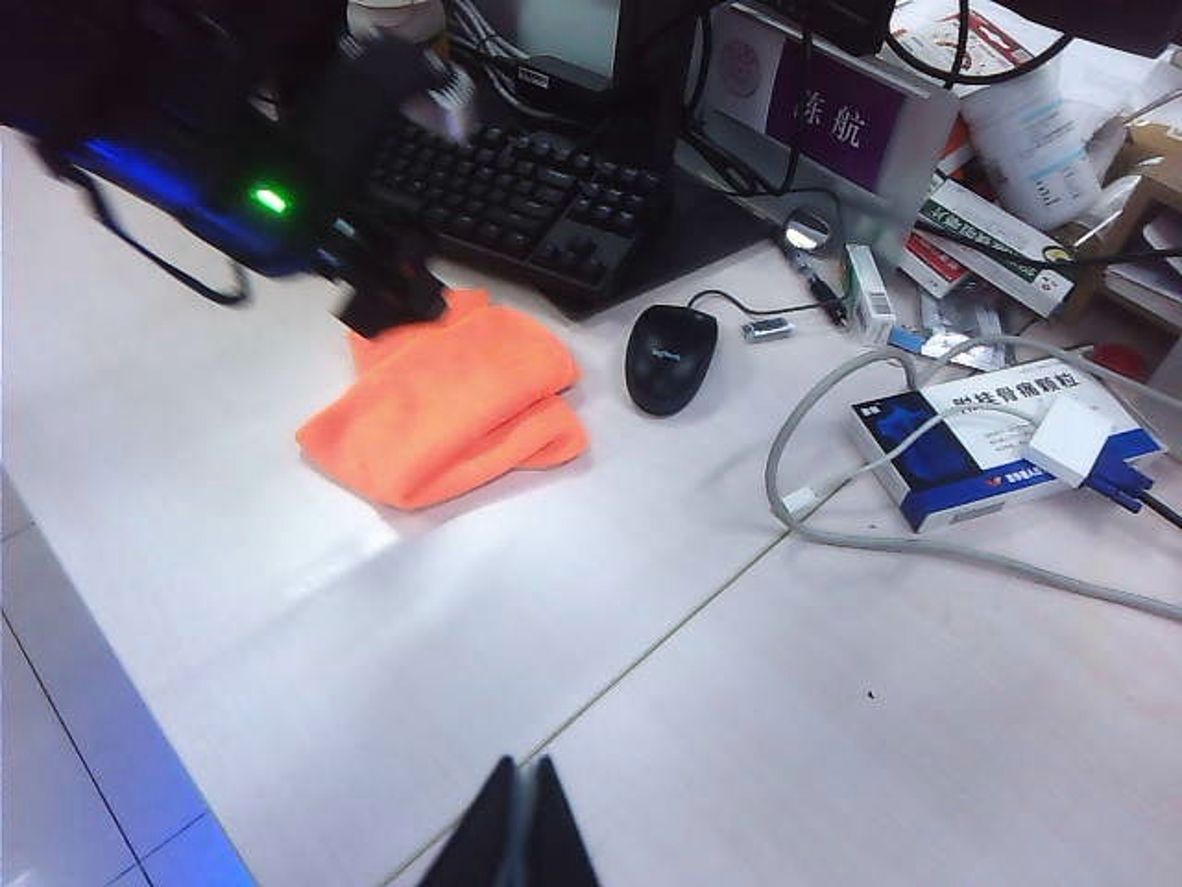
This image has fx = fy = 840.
(1) What gripper opening do I need for the black mouse @ (675, 337)? (in inches) Round it.
Solution: 2 inches
(2) What distance is there between the black mouse @ (675, 337) and the black keyboard @ (527, 207)? (in inches) Round it.
Solution: 7 inches
